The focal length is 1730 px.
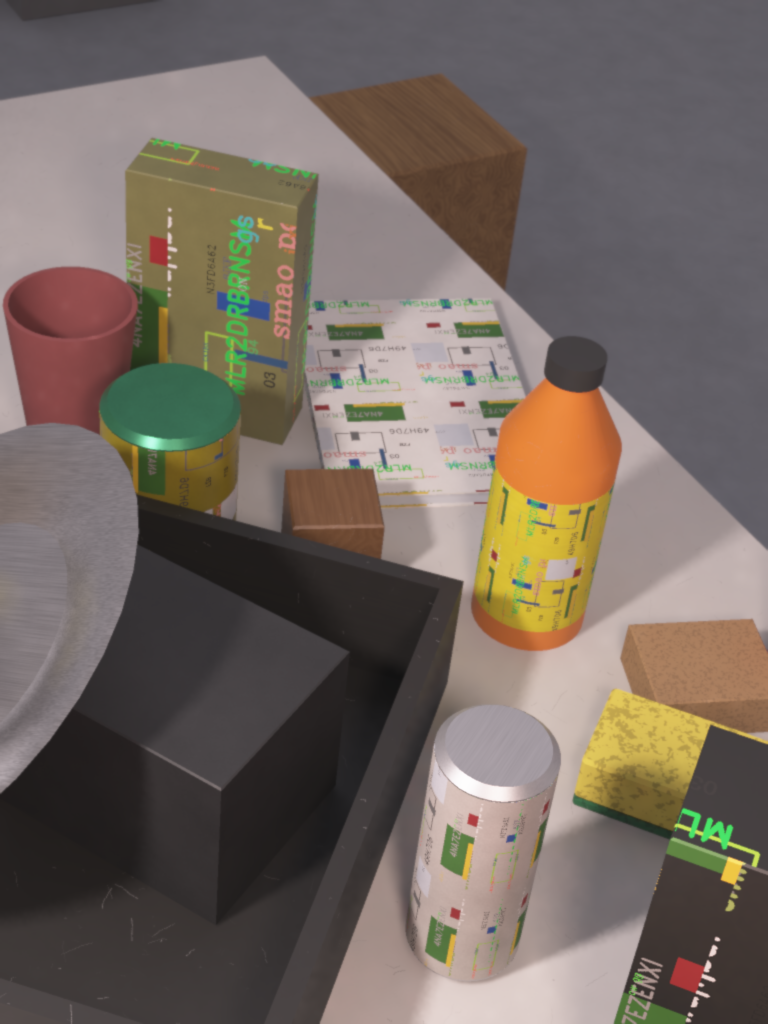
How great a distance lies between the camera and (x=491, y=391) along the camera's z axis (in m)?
1.109

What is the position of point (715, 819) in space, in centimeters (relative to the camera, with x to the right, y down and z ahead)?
(11.4, 10.6, 59.6)

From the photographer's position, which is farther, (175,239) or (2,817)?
(175,239)

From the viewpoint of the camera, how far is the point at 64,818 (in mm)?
814

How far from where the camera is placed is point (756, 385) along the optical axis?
7.755 ft

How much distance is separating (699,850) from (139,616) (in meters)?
0.316

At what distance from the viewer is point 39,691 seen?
717 mm

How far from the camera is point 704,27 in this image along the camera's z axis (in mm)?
3215

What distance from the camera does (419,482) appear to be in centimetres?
103.4

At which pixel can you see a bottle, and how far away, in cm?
[548, 504], 88.1 cm

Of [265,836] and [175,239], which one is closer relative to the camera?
[265,836]

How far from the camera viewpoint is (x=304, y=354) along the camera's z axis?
3.489ft

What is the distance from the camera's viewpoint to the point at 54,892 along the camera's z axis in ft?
2.622

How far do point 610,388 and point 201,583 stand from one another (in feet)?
5.145

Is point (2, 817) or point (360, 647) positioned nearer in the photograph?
point (2, 817)

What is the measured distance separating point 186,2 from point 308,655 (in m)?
2.529

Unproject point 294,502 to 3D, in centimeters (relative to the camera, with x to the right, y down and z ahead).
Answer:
(-4.9, -0.5, 94.9)

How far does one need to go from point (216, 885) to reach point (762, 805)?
275 millimetres
